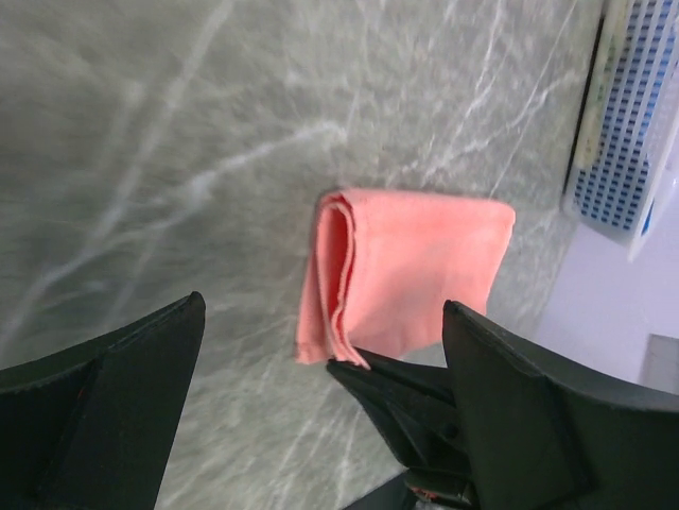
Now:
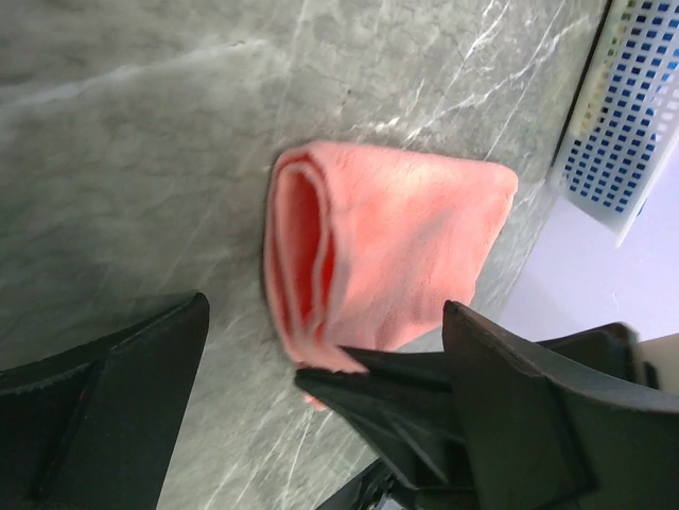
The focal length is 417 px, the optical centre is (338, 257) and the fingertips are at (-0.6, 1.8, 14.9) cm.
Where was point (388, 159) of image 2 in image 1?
[397, 198]
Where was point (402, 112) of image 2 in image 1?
[420, 157]
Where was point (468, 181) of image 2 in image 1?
[466, 213]
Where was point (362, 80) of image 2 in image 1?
[391, 139]
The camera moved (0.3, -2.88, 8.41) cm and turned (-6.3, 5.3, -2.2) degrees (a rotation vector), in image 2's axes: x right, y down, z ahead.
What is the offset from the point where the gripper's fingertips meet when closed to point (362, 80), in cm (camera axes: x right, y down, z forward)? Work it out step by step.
In image 1: (391, 139)
Lens distortion: small, but the shift is too small to rely on once the turn is undone
Depth by eye ~ 16.8 cm
Right of the camera = (x - centre x) * depth / focal length = (362 - 338) * 16.8 / 417 = 1.0 cm
Down from the camera = (y - centre y) * depth / focal length = (80 - 257) * 16.8 / 417 = -7.1 cm
From the fingertips = (right, down, depth) - fingertips = (1.0, -7.1, 16.8) - (-0.6, 1.8, 14.9) = (1.6, -8.9, 1.9) cm
Would the fingertips close on that exact spot? no
